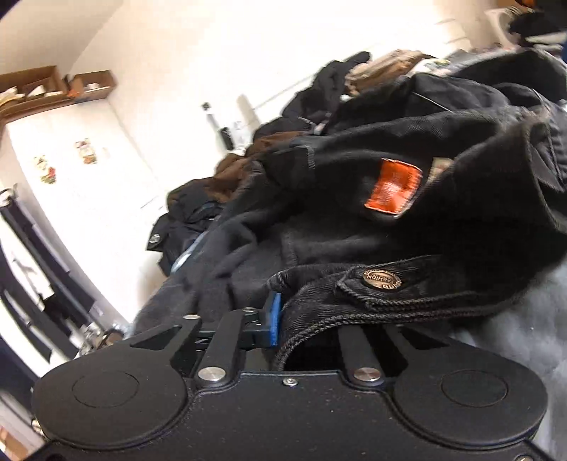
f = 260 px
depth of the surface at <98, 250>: 139 centimeters
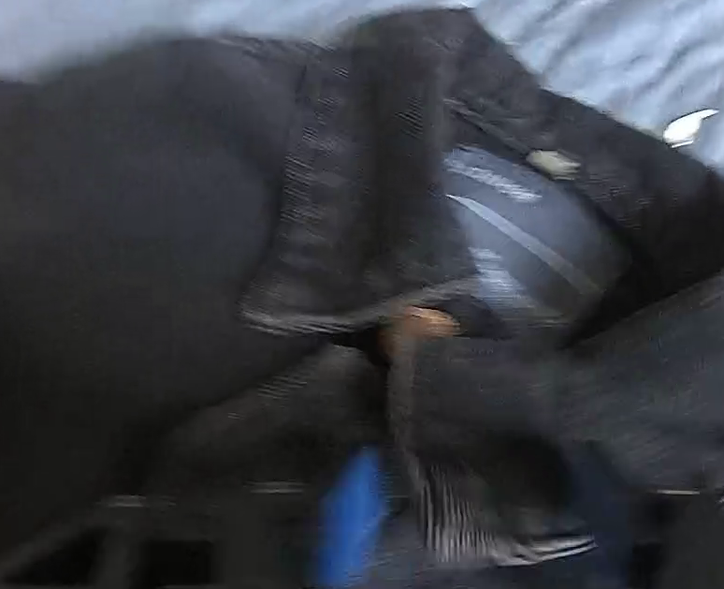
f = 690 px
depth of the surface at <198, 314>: 21 centimeters
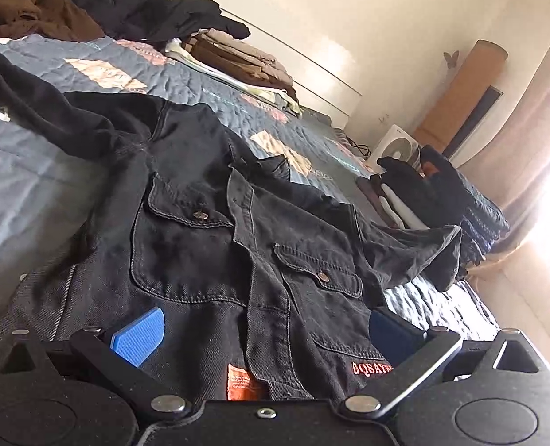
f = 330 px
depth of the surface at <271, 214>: 52 centimeters
